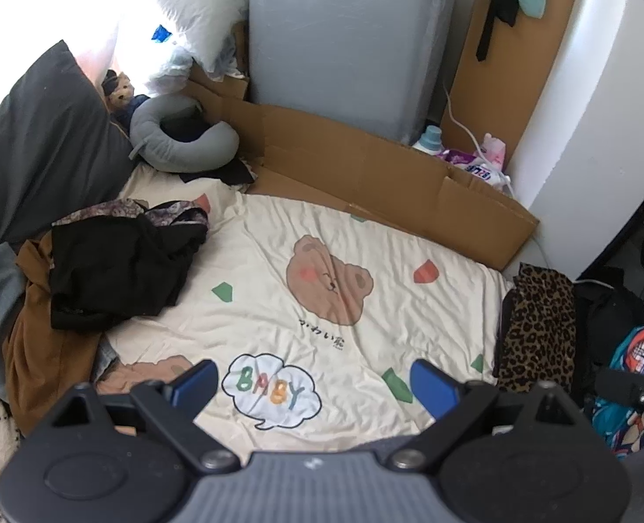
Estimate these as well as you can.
Comparing the black garment at (111, 272) and the cardboard sheet at (382, 176), the smaller distance from the camera belongs to the black garment.
The leopard-print cloth at (540, 329) sits 0.563 metres from the camera.
The grey neck pillow at (185, 141) sits 0.762 metres from the camera.
Measured from the camera, the cream blanket at (360, 250) is 0.755 metres away.
The z-distance from the camera to the point at (441, 120) is 0.869 metres.
